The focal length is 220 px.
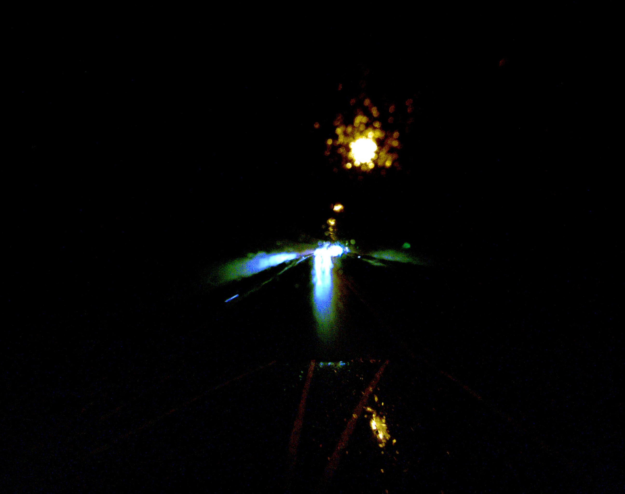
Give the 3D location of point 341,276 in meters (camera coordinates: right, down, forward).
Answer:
(1.57, 1.51, 12.44)

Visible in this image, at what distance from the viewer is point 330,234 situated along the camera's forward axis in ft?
195

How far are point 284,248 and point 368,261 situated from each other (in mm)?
8923

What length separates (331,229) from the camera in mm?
42289

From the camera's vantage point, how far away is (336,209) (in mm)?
19509

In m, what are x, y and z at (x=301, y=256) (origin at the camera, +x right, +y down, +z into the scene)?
(-2.13, 1.10, 36.57)

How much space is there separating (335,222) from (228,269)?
906 inches

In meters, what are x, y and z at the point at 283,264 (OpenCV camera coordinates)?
(-2.87, 1.38, 21.06)

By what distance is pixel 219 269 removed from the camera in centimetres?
838

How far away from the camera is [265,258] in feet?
50.5

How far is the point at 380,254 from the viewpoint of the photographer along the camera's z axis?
23773 mm

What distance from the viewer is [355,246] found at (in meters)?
46.1

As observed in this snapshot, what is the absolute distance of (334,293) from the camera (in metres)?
7.97

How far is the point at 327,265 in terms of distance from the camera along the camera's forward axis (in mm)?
19029
